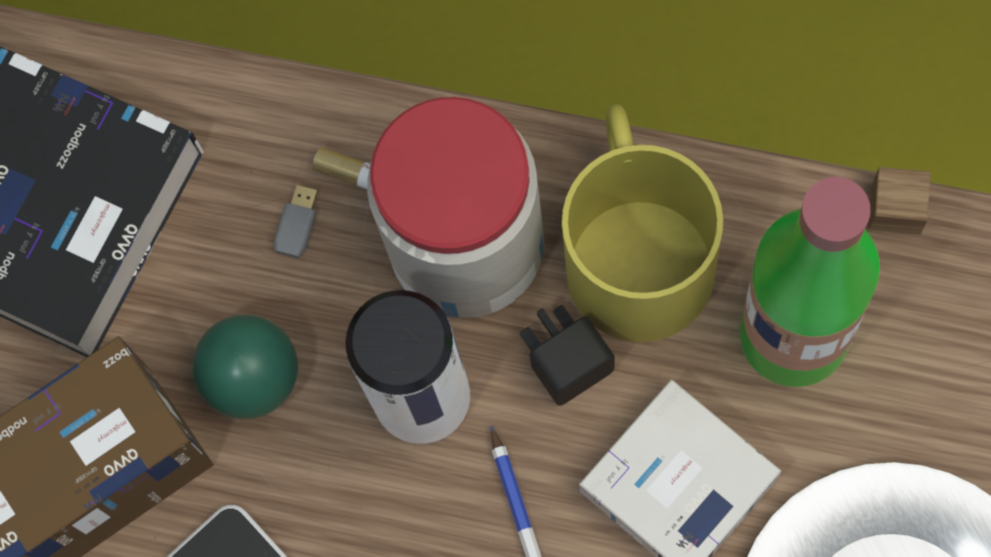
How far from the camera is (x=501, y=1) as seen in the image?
79.23 inches

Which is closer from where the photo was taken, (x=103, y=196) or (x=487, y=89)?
(x=103, y=196)

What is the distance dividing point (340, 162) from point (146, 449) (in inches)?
8.00

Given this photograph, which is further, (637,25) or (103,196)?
(637,25)

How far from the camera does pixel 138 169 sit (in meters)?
1.18

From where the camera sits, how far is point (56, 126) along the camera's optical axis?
1.19 meters

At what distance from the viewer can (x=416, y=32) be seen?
200.9 cm

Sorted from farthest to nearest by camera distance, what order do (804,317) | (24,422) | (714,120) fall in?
1. (714,120)
2. (24,422)
3. (804,317)

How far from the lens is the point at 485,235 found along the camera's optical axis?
1.06 meters

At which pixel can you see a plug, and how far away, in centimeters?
(568, 356), 113.3 centimeters

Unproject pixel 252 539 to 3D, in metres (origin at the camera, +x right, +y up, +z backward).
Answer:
(-0.131, -0.140, -1.148)

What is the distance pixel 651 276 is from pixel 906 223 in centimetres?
14.1

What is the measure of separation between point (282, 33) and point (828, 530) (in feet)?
3.37

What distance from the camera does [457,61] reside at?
78.70 inches

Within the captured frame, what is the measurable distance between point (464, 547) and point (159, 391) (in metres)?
0.18

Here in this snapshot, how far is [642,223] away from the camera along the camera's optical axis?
118.7 cm

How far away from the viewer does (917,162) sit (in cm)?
194.9

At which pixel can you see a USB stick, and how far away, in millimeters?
[296,223], 1193 millimeters

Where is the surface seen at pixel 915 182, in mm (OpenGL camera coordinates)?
(228, 52, -1160)
